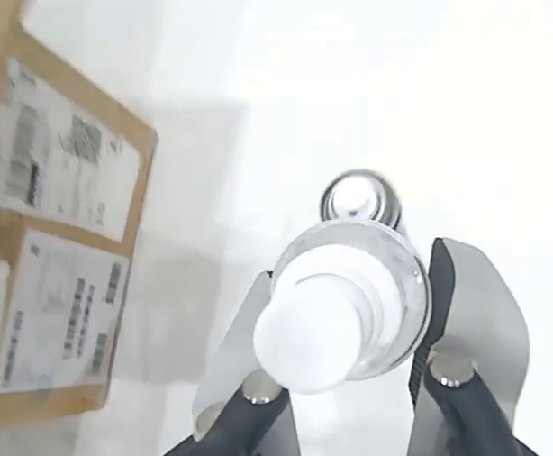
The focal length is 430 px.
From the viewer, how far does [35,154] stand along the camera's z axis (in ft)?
0.990

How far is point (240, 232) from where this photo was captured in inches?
14.25

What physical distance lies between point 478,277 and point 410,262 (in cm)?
1.7

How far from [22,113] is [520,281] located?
0.334m

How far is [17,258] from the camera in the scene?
29.7cm

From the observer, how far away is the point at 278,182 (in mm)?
359

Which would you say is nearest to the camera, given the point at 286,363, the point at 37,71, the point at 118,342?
the point at 286,363

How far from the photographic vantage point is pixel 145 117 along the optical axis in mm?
416

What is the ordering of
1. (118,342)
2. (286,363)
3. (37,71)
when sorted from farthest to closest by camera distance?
(118,342)
(37,71)
(286,363)

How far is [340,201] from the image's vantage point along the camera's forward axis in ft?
0.725

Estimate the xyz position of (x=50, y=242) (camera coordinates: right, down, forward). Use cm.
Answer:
(-14.7, 1.2, 31.9)

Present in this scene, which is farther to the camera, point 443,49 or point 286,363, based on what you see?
point 443,49

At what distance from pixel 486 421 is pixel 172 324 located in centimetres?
32.2

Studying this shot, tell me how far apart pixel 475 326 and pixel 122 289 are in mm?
338

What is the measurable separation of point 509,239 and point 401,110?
0.131 meters

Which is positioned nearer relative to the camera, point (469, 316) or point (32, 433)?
point (469, 316)

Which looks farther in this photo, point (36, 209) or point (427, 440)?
point (36, 209)

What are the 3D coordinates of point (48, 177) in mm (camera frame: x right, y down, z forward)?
(-145, -30, 311)

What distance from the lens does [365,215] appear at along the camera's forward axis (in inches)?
8.55

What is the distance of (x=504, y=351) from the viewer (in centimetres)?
8.4

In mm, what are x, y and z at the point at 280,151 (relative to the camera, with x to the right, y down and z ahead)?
(2, -59, 364)

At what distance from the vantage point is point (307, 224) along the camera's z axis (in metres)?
0.344

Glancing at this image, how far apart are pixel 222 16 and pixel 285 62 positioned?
3.18 inches
